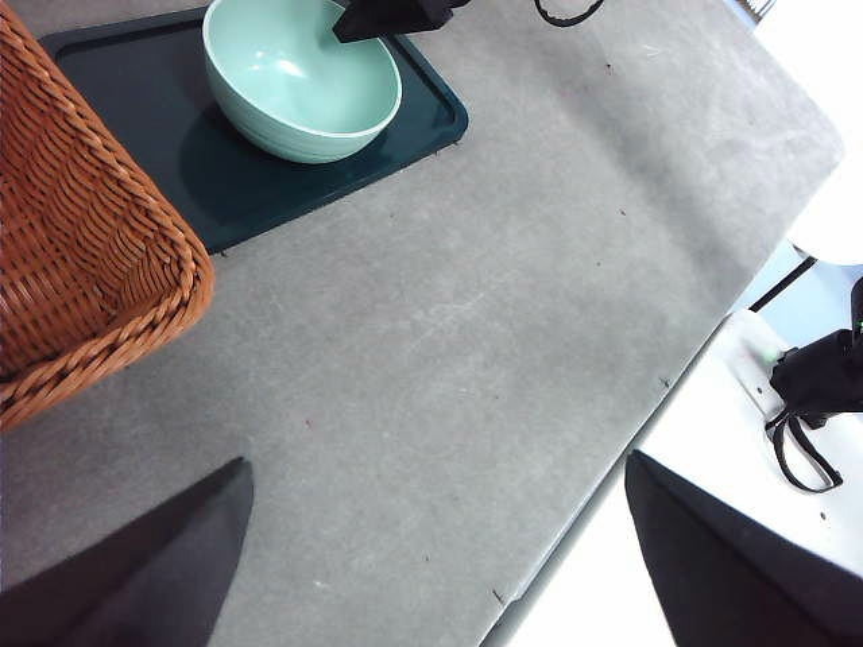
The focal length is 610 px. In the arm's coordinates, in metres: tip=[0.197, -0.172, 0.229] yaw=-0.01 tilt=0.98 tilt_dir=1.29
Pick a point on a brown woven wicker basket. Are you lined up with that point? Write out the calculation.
Brown woven wicker basket: pixel (105, 275)
Spot straight below the gripper: (275, 614)
Gap right in the image ≈ -0.108 m
Gap up in the image ≈ 0.144 m
Image right, in the arm's axes = (cos(yaw), sin(yaw)) = (cos(-0.01), sin(-0.01)) = (1.000, -0.010)
Image up, in the arm's axes = (-sin(yaw), cos(yaw)) = (0.010, 1.000)
Move = gap right × image right + gap up × image up = -0.108 × (1.000, -0.010) + 0.144 × (0.010, 1.000) = (-0.107, 0.145) m
New position = tip + move = (0.197, -0.172) + (-0.107, 0.145) = (0.090, -0.027) m
Length of the move = √((-0.107)² + 0.145²) = 0.180 m
Lined up (within 0.02 m)? 0.180 ≥ 0.02, so no
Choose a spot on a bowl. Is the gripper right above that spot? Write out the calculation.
Bowl: pixel (306, 95)
Spot straight below the gripper: (275, 614)
Gap right in the image ≈ -0.029 m, ignoring height (the point only appears right of the landing spot because of the viewpoint)
Gap up in the image ≈ 0.326 m
Image right, in the arm's axes = (cos(yaw), sin(yaw)) = (cos(-0.01), sin(-0.01)) = (1.000, -0.010)
Image up, in the arm's axes = (-sin(yaw), cos(yaw)) = (0.010, 1.000)
Move = gap right × image right + gap up × image up = -0.029 × (1.000, -0.010) + 0.326 × (0.010, 1.000) = (-0.026, 0.326) m
New position = tip + move = (0.197, -0.172) + (-0.026, 0.326) = (0.171, 0.154) m
Length of the move = √((-0.026)² + 0.326²) = 0.327 m
Lined up (within 0.02 m)? 0.327 ≥ 0.02, so no
